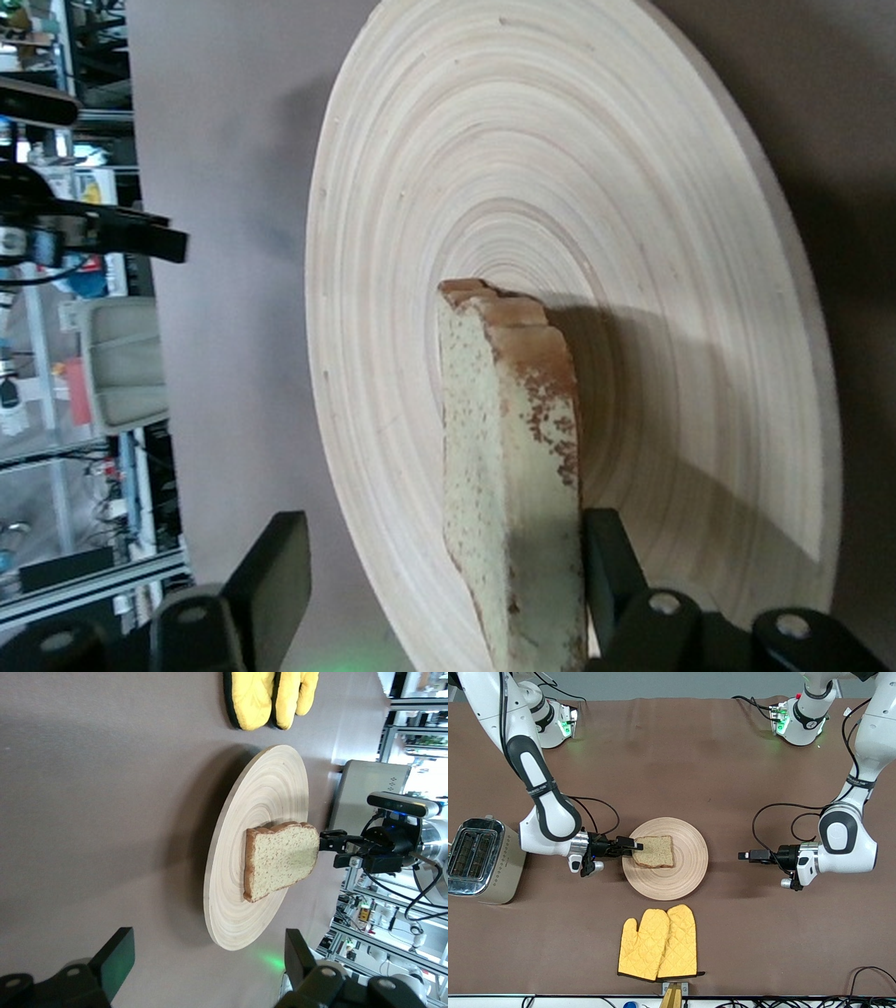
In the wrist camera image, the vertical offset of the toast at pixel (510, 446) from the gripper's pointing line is 26 mm up.
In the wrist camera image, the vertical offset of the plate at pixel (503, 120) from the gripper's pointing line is 114 mm up.
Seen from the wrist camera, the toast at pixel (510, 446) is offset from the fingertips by 16 mm right.
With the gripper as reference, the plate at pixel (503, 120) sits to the right.
